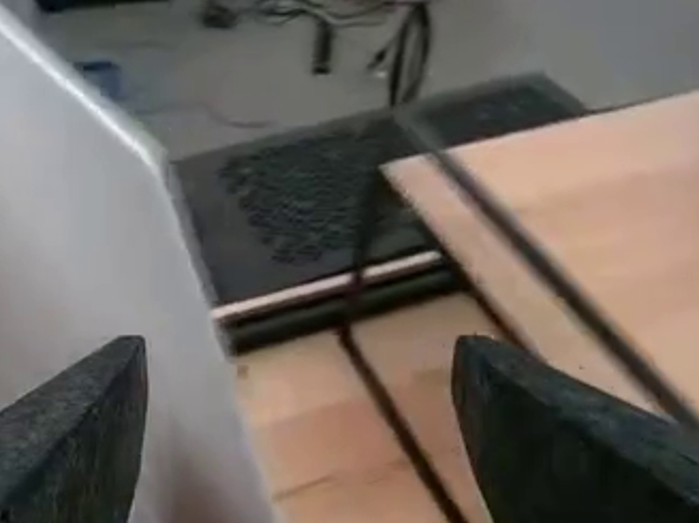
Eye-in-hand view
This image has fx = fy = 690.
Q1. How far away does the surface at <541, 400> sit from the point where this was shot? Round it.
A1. The depth is 0.09 metres.

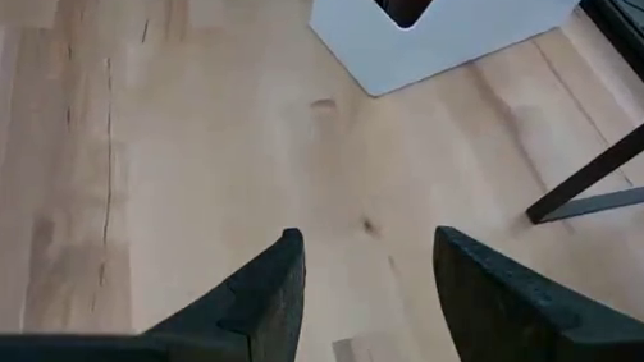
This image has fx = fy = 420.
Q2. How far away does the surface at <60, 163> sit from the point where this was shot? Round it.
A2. The depth is 0.23 metres.

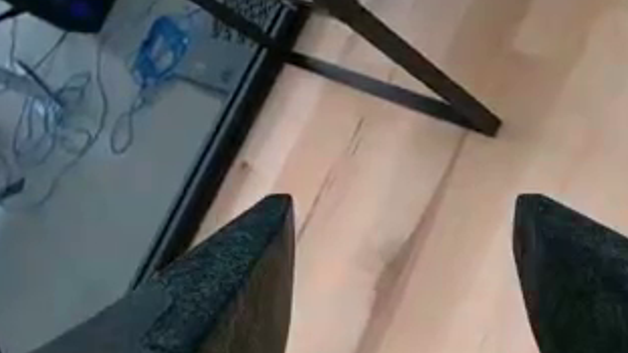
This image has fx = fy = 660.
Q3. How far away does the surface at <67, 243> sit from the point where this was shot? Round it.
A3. The depth is 2.10 metres.

